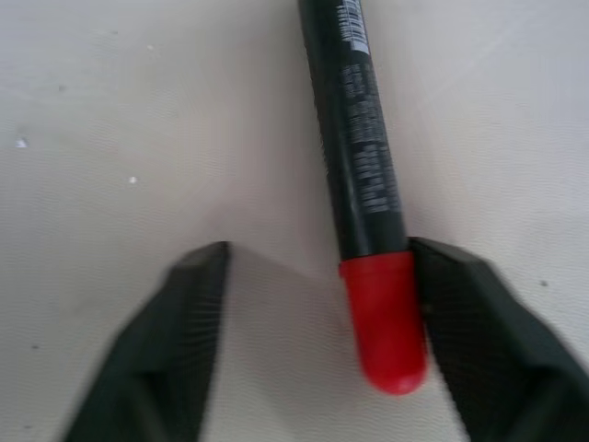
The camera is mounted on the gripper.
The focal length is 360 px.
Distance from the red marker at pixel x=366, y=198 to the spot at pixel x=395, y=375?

Around 0.042 m.

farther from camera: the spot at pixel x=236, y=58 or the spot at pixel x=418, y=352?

The spot at pixel x=236, y=58.

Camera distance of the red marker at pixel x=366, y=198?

Around 0.088 m.

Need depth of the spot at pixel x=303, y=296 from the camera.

Around 0.098 m.

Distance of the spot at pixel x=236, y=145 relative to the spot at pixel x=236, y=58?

Around 0.027 m.

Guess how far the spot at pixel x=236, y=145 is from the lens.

Around 0.103 m.

